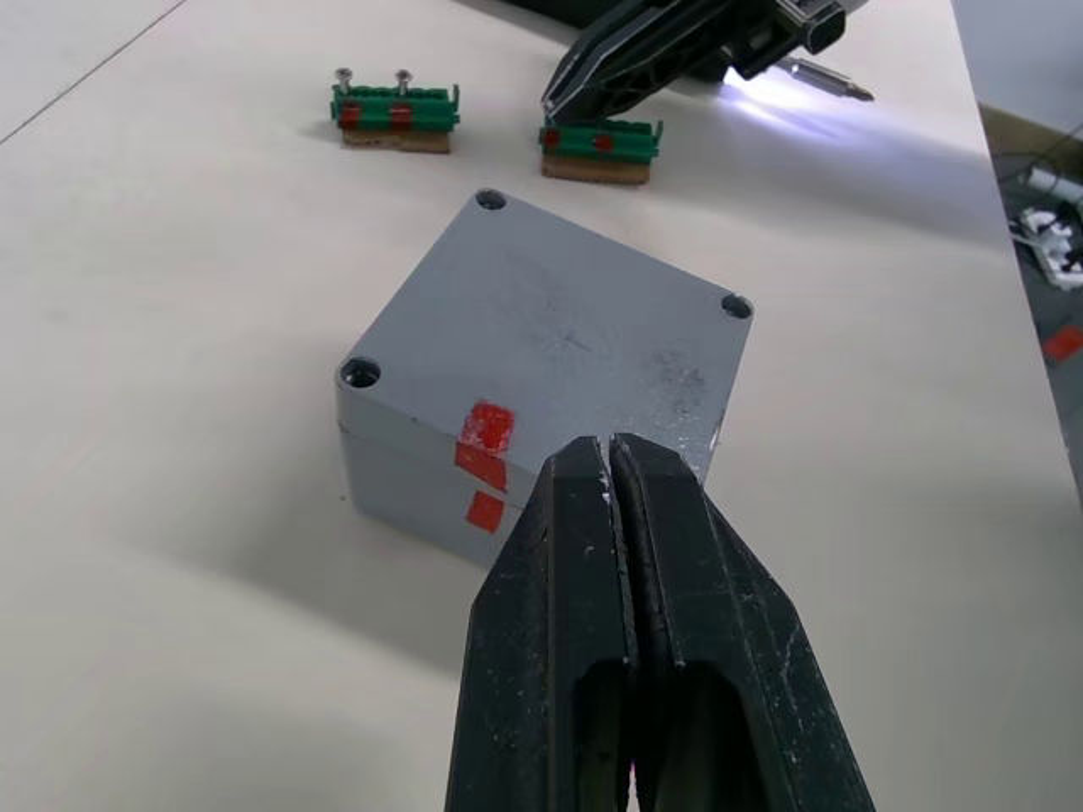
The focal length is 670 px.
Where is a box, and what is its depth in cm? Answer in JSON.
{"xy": [406, 481], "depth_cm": 14.9}
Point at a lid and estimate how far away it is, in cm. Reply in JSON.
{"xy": [557, 337], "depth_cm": 15.1}
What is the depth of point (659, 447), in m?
0.085
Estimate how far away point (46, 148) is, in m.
0.226
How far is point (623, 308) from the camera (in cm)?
15.9
